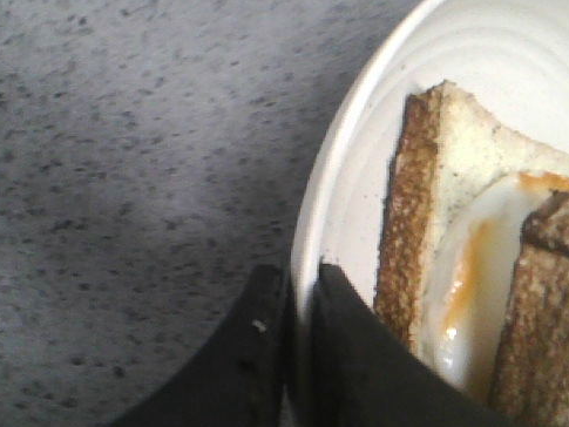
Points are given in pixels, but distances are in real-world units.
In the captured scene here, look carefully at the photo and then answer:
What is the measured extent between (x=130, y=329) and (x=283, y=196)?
0.189 ft

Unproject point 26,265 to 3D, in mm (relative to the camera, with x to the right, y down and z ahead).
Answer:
(-62, 12, 143)

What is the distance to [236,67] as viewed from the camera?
17.2 cm

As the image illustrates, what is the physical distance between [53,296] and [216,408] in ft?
0.293

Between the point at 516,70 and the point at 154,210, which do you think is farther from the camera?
the point at 516,70

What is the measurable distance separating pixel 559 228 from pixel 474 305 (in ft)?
0.091

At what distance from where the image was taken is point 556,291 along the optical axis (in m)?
0.134

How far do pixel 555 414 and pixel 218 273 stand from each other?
0.090m

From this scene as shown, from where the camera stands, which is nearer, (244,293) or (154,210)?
(244,293)

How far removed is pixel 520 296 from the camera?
5.54 inches

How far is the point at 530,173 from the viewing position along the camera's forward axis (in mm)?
162

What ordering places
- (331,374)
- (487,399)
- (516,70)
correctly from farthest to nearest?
(516,70) > (487,399) > (331,374)

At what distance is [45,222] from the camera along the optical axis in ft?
0.477

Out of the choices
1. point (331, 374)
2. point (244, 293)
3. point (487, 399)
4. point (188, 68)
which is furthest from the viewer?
point (188, 68)

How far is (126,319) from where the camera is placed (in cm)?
15.3

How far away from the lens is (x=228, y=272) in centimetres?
16.6

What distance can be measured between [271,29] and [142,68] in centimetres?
4.5

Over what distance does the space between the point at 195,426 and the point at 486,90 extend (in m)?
0.152

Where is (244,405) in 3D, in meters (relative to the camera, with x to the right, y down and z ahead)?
(-0.005, 0.023, 0.071)

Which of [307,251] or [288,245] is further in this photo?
[288,245]

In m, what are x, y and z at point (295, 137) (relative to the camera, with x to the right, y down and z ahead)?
(0.003, -0.024, 0.180)

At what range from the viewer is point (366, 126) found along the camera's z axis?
15.3 centimetres

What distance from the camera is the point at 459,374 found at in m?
0.144
